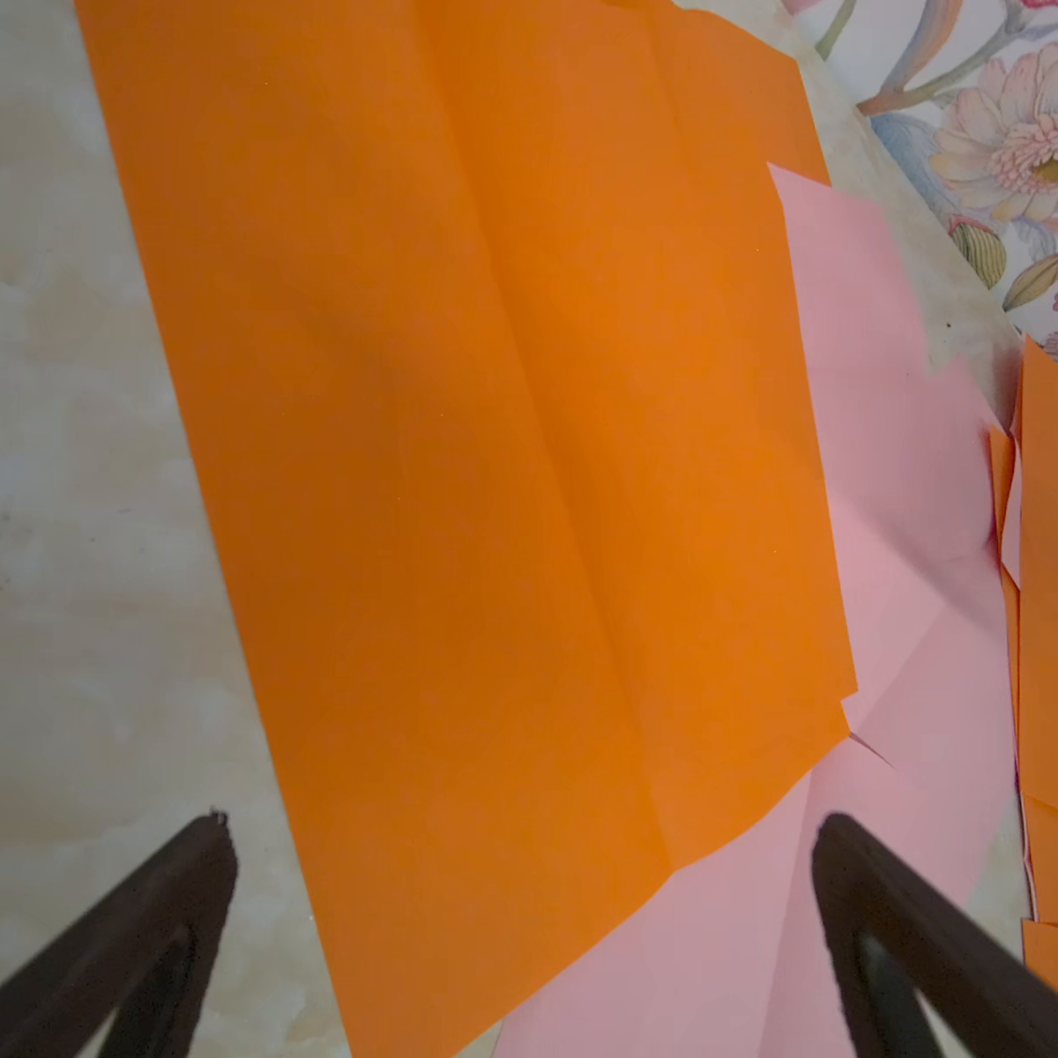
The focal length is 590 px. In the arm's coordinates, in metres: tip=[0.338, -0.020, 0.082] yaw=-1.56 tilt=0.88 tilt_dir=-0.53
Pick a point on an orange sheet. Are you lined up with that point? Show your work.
Orange sheet: at (458, 222)
Going straight down, the gripper lands at: (382, 787)
Error right in the picture ~ 0.016 m
Error up in the picture ~ 0.163 m
Picture right, in the arm's axes = (cos(yaw), sin(yaw)) = (cos(-1.56), sin(-1.56)) = (0.011, -1.000)
Picture up, in the arm's axes = (-sin(yaw), cos(yaw)) = (1.000, 0.011)
Move = error right * picture right + error up * picture up = 0.016 * (0.011, -1.000) + 0.163 * (1.000, 0.011) = (0.163, -0.014) m
Goal = tip + move = (0.338, -0.020) + (0.163, -0.014) = (0.501, -0.034) m
Length of the move = sqrt(0.163**2 + (-0.014)**2) = 0.164 m
Lined up (within 0.02 m)? 0.164 >= 0.02, so no
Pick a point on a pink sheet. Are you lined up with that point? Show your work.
Pink sheet: at (705, 979)
Going straight down, the gripper lands at: (382, 787)
Error right in the picture ~ 0.113 m
Error up in the picture ~ -0.065 m
Picture right, in the arm's axes = (cos(yaw), sin(yaw)) = (cos(-1.56), sin(-1.56)) = (0.011, -1.000)
Picture up, in the arm's axes = (-sin(yaw), cos(yaw)) = (1.000, 0.011)
Move = error right * picture right + error up * picture up = 0.113 * (0.011, -1.000) + (-0.065) * (1.000, 0.011) = (-0.064, -0.114) m
Goal = tip + move = (0.338, -0.020) + (-0.064, -0.114) = (0.274, -0.134) m
Length of the move = sqrt((-0.064)**2 + (-0.114)**2) = 0.131 m
Lined up (within 0.02 m)? 0.131 >= 0.02, so no
